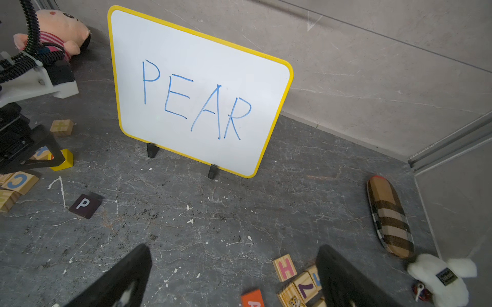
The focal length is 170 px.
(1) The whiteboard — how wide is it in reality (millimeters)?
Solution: 297mm.
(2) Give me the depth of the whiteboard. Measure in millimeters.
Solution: 293mm.
